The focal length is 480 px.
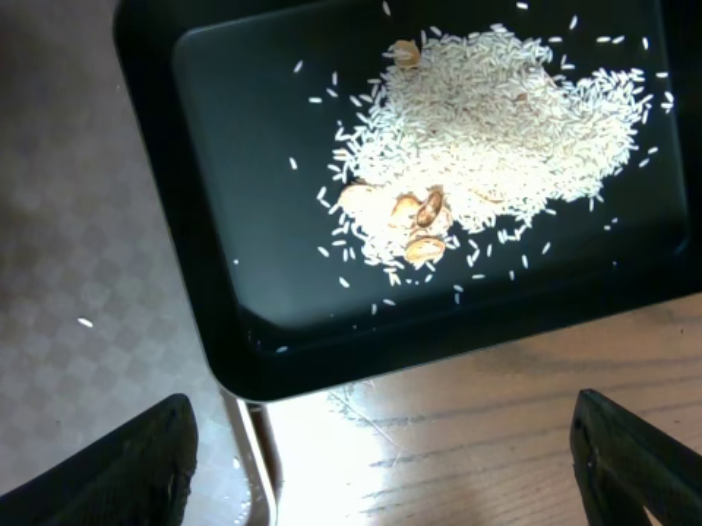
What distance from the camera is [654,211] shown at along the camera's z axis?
25.2cm

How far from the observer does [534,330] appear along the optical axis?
0.224 meters

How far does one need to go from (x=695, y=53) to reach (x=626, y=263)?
0.365 feet

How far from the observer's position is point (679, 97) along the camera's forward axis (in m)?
0.241

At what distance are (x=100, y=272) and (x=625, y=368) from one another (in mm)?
291

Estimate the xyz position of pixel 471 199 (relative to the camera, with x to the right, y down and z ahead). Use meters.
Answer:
(0.063, -0.033, 0.244)

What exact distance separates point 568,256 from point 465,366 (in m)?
0.082

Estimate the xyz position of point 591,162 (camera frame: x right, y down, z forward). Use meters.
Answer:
(0.128, -0.053, 0.244)

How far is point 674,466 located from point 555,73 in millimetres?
226

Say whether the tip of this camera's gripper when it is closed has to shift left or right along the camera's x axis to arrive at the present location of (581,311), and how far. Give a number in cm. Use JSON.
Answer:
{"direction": "right", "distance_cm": 11.1}

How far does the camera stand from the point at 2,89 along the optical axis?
0.232 m

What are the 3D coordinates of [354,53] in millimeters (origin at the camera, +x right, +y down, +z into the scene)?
(2, -104, 235)

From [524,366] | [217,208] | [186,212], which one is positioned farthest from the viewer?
[524,366]

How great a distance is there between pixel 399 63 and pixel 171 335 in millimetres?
181

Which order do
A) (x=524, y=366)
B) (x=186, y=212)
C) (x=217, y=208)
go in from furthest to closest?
(x=524, y=366)
(x=217, y=208)
(x=186, y=212)

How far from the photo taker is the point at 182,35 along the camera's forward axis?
229 millimetres

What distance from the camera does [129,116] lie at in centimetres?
23.5

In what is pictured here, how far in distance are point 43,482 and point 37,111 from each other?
227 mm

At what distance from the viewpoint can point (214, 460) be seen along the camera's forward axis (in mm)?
259

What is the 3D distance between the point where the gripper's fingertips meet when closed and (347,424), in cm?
17.6

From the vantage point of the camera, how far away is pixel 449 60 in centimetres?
23.5

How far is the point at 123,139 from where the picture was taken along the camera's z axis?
9.30 inches

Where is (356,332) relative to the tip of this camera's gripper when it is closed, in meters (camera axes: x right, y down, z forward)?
(-0.002, 0.002, 0.158)

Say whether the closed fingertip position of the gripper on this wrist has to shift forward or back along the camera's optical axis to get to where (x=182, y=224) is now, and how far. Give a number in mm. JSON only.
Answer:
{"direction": "forward", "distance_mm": 119}

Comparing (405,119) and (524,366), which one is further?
(524,366)

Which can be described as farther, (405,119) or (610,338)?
(610,338)

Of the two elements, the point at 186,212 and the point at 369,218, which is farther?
the point at 369,218
